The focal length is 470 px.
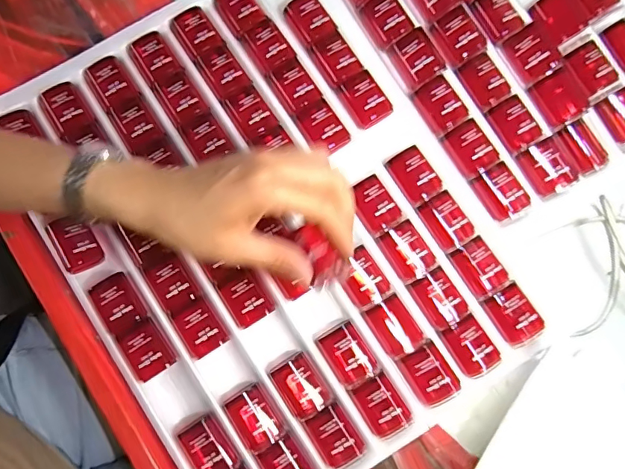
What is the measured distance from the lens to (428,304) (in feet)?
1.230

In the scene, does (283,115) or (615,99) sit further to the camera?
(615,99)

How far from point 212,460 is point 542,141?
0.355m

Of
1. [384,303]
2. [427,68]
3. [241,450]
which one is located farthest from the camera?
[427,68]

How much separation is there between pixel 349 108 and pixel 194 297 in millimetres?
198

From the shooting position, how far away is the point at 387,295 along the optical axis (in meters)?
0.366

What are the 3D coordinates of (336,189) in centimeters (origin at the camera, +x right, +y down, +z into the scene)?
(1.3, -2.6, 28.2)

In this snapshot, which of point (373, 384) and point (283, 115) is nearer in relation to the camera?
point (373, 384)

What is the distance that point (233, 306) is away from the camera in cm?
34.7

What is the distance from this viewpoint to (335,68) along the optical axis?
0.393 metres

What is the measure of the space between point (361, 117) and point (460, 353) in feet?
0.658

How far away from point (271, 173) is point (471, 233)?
194mm

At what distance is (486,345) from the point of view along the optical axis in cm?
36.8

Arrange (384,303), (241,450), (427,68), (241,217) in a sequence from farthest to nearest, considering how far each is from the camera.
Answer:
(427,68) > (384,303) > (241,450) > (241,217)

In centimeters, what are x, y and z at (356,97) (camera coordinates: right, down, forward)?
(3.3, -11.0, 39.2)

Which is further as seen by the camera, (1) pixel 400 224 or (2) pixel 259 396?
(1) pixel 400 224

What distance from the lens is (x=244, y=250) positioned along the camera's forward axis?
0.897 ft

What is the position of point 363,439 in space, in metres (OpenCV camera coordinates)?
(0.036, 0.152, 0.351)

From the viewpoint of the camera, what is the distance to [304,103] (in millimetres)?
382

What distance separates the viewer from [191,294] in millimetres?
345

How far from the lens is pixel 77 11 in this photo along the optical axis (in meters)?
0.395

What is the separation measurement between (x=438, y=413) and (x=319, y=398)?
9.1 cm

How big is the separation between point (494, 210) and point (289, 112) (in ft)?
0.601
